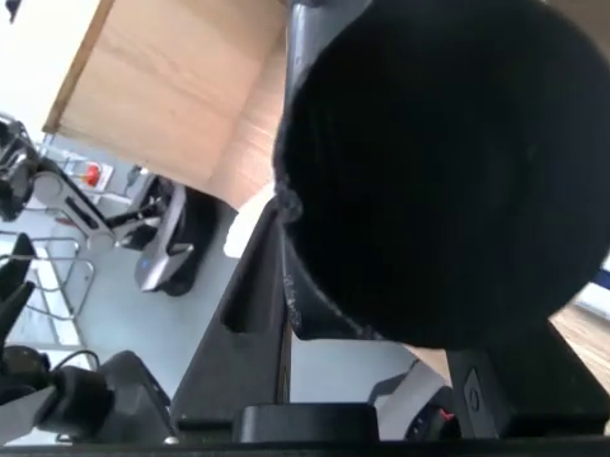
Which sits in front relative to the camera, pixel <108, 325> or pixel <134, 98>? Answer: Pixel <134, 98>.
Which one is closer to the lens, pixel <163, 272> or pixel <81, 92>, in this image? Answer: Pixel <81, 92>.
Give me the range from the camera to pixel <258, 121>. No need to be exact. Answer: Approximately 0.69 m.
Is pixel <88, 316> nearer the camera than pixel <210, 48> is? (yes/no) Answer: No.
